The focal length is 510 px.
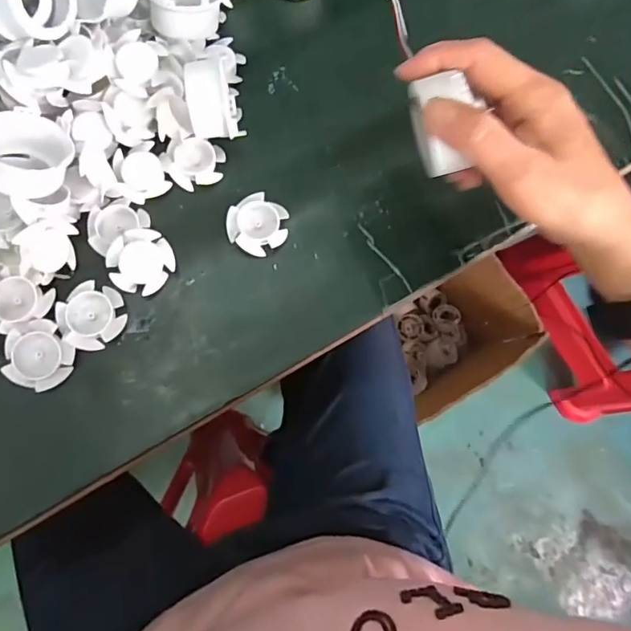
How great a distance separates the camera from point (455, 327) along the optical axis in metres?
1.090

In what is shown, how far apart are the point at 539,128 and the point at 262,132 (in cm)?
18.6

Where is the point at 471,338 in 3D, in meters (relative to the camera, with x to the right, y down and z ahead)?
(0.306, 0.038, 1.077)

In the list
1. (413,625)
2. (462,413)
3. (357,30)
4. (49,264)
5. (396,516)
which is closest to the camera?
(413,625)

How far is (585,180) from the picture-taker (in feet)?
0.841

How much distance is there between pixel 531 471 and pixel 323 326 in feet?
3.046

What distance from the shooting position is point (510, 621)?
0.770 ft

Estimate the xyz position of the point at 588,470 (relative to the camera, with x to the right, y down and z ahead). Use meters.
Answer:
(0.529, 0.295, 1.123)

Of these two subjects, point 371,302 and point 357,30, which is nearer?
point 371,302

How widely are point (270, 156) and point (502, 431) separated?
920mm

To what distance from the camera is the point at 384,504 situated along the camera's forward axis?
0.512 m

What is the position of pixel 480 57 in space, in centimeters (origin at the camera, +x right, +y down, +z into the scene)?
(8.4, -13.4, 26.0)

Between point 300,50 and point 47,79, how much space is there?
0.645ft

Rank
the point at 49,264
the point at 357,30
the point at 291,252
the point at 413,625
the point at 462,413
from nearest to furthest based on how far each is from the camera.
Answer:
the point at 413,625 → the point at 49,264 → the point at 291,252 → the point at 357,30 → the point at 462,413

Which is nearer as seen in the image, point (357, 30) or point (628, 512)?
point (357, 30)

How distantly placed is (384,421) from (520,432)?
0.673m

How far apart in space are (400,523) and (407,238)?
0.281 m

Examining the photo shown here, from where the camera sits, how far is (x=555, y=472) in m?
1.124

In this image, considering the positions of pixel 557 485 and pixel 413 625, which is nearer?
pixel 413 625

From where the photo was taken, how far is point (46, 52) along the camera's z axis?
0.282 meters

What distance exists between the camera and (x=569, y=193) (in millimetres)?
255

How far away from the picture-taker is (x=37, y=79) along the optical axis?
0.275 metres

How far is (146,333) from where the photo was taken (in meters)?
0.321
